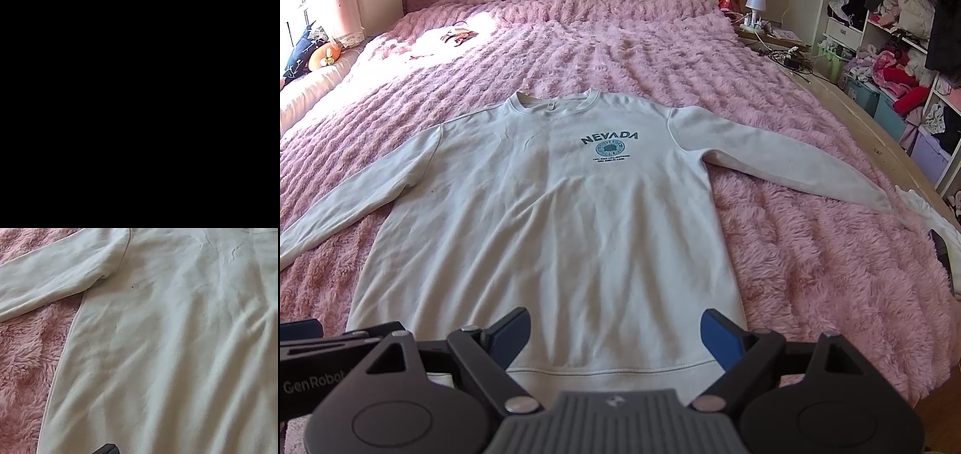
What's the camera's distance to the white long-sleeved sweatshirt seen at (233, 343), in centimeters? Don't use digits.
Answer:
Thirty-seven centimetres
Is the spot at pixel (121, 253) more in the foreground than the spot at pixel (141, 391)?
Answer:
No
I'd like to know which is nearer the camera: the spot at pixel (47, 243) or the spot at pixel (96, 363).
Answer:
The spot at pixel (96, 363)
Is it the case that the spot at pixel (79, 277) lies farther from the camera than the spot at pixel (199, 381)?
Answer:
Yes
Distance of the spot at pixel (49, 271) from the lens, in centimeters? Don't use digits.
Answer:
Fifty-one centimetres
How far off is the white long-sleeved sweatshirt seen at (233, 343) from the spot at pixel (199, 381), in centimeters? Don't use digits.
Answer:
Seven centimetres
